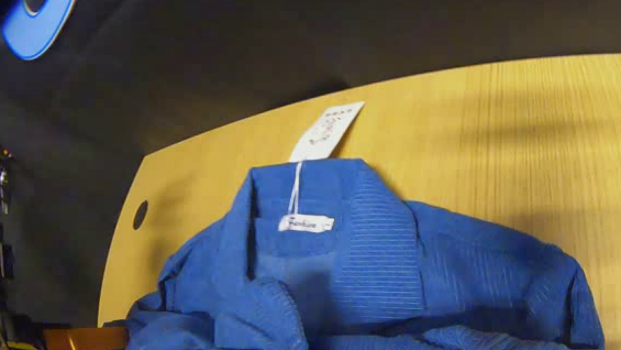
> Tell me which of point 214,343 and point 259,87 is more distant from the lens.
My answer is point 259,87.
> What's the depth to the collar at 333,221?
Roughly 26.0 centimetres.
> Please tell me the depth of point 439,228 as seen from the camera.
The depth is 19.8 centimetres.
> Camera distance of point 179,228?
43.2 centimetres, roughly.
> need distance the collar at 333,221 to point 446,229
Roughly 9.1 centimetres in a straight line.
> How far is point 417,296 from where the picture was taken?
It's roughly 18.3 centimetres from the lens.
> Determine whether point 446,229 is positioned at a distance of less than 30 centimetres from the camera. Answer yes or no.
Yes.
